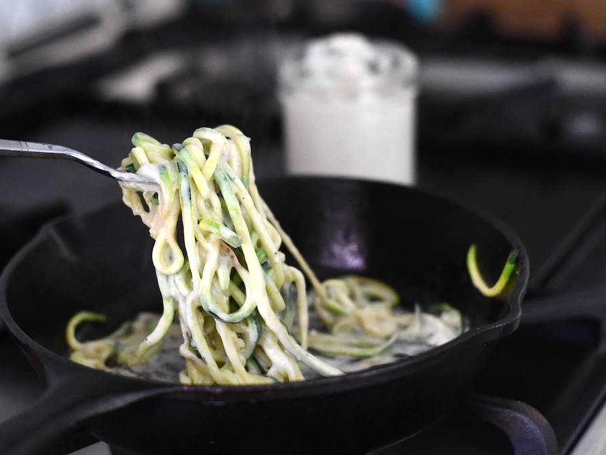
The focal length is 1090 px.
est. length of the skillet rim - 24.0 cm.
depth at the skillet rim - 49.2 cm.
